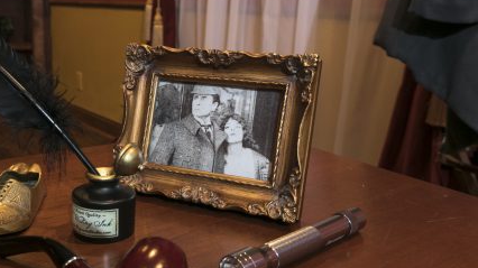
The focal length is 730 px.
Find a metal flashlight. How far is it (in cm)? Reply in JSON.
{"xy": [286, 250], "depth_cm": 56.8}
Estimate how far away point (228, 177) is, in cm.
67.4
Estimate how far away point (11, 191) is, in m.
0.647
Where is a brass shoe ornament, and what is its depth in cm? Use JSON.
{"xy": [2, 205], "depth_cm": 62.3}
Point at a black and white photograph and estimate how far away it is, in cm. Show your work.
Location: (214, 128)
Opposite edges: (152, 122), (275, 135)
Span in pixels = √((275 - 152)² + (135 - 122)²) = 124 px
Real span ≈ 11.7 cm
Distance from the camera = focal length · real span / span in pixels = 730 · 11.7 / 124 = 68.9 cm
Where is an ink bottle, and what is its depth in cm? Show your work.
Location: (103, 209)
Opposite edges: (100, 242), (107, 167)
Span in pixels = √((107 - 100)² + (242 - 167)²) = 75 px
Real span ≈ 6.2 cm
Distance from the camera = focal length · real span / span in pixels = 730 · 6.2 / 75 = 60.3 cm
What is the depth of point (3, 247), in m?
0.578
